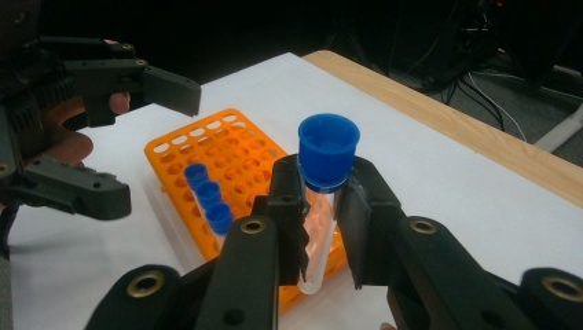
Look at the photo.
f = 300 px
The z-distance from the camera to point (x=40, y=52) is 16.9 cm.
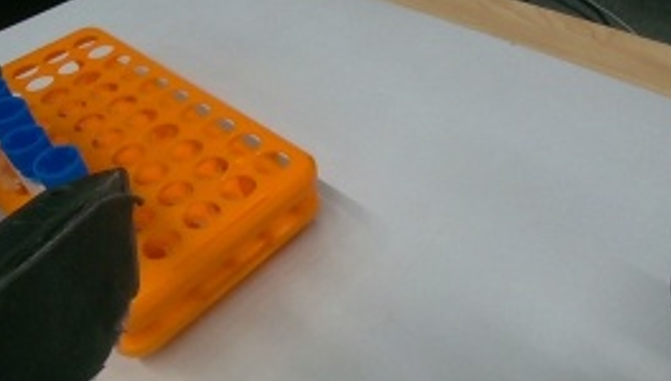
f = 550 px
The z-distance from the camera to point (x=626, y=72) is 41.4 cm.
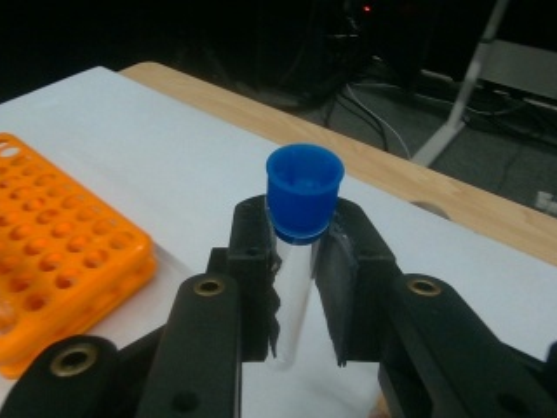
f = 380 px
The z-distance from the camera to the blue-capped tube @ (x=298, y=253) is 8.3 cm.
